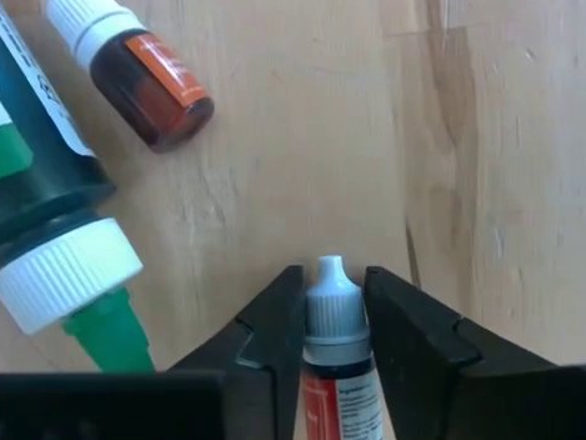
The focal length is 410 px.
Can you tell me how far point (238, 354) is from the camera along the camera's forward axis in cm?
6.2

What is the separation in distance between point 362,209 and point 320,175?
0.047ft

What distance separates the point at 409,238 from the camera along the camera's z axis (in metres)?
0.11

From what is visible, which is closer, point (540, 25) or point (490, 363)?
point (490, 363)

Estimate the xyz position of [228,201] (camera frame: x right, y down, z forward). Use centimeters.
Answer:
(-1.7, -0.5, 10.7)

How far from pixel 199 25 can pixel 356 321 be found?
0.08 m

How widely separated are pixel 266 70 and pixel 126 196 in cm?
4.8

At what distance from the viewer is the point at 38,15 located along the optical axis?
103 mm

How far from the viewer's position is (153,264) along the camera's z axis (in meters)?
0.11

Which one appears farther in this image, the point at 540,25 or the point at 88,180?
the point at 540,25

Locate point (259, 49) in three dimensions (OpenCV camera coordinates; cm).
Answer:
(-0.8, -4.3, 10.4)

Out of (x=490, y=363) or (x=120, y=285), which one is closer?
(x=490, y=363)

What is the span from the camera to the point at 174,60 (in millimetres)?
92

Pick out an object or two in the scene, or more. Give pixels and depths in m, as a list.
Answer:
- white-capped red bottle (335, 370): 0.093 m

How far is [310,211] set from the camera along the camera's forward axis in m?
0.11

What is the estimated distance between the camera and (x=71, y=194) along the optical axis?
7.9 cm

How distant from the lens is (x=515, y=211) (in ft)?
0.35

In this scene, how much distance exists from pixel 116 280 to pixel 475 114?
95mm
